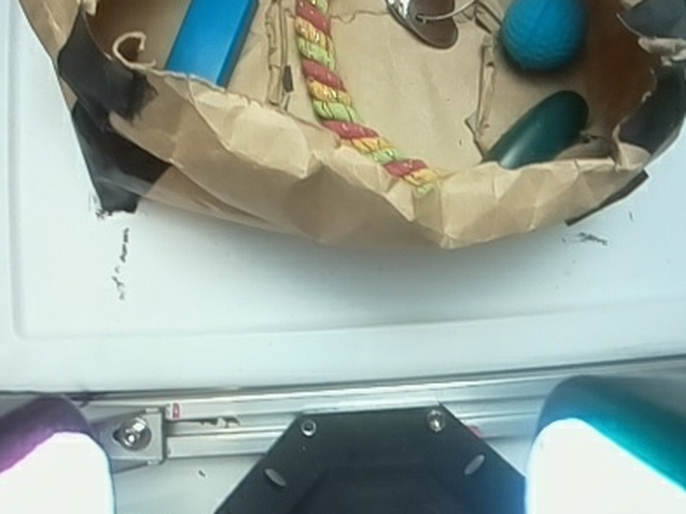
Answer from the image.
Can you see the block? Reply YES or NO.
=> YES
Say the depth of the point at column 350, row 25. Reply in plain English.
=> 29.3 cm from the camera.
